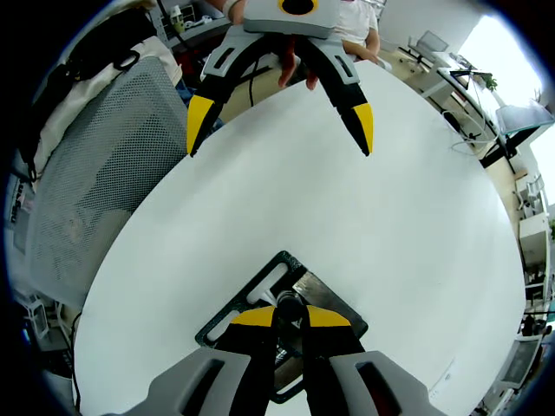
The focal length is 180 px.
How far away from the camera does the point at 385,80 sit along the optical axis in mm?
304

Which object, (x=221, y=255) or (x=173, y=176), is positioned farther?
(x=173, y=176)

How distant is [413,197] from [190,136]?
0.29 m

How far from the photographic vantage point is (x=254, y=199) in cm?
21.1

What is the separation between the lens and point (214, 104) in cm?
11.8

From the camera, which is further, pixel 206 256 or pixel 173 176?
pixel 173 176

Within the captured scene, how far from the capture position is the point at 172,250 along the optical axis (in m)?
0.19

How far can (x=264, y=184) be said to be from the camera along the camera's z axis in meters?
0.22

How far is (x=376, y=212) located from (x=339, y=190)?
2.24 inches

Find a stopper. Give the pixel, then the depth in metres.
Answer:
(290, 305), 0.119 metres

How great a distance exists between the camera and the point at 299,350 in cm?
13.4

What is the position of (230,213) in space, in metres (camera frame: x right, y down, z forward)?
(-0.064, -0.007, 0.206)

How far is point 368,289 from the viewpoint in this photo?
0.627 ft

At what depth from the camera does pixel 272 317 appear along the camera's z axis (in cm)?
9.2

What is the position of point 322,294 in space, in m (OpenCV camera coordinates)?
(0.032, 0.065, 0.148)

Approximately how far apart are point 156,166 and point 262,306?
9.79 inches

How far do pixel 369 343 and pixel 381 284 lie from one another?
0.08 m
